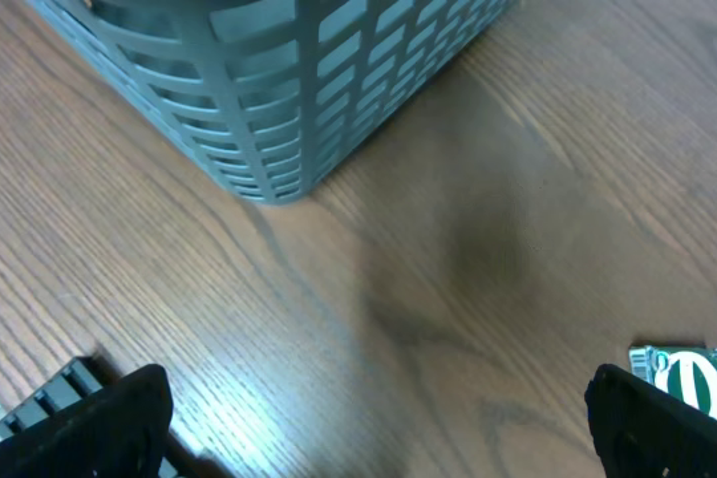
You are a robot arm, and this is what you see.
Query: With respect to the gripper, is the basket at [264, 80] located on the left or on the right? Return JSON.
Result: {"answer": "left"}
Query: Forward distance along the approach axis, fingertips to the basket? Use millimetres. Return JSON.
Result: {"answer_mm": 100}
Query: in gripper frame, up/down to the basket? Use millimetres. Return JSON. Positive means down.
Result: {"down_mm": -55}
